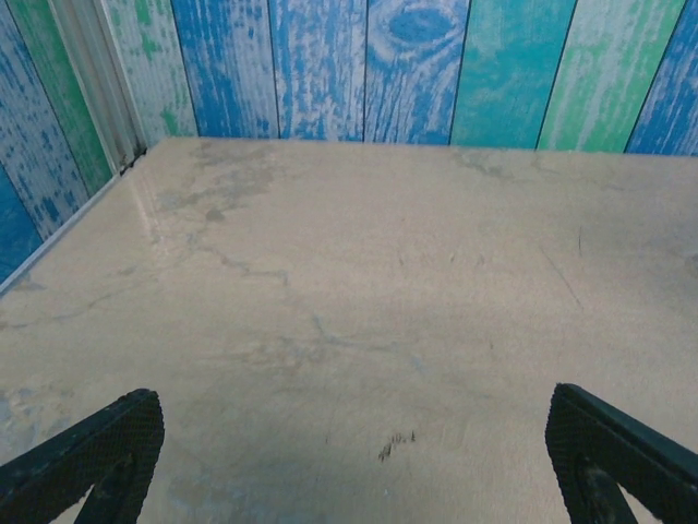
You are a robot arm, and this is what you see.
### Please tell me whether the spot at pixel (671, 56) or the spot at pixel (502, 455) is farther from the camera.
the spot at pixel (671, 56)

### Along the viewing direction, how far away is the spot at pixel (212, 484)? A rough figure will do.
approx. 187 mm

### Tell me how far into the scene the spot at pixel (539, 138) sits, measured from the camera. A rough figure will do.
approx. 461 mm

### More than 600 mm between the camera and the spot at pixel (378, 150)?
no

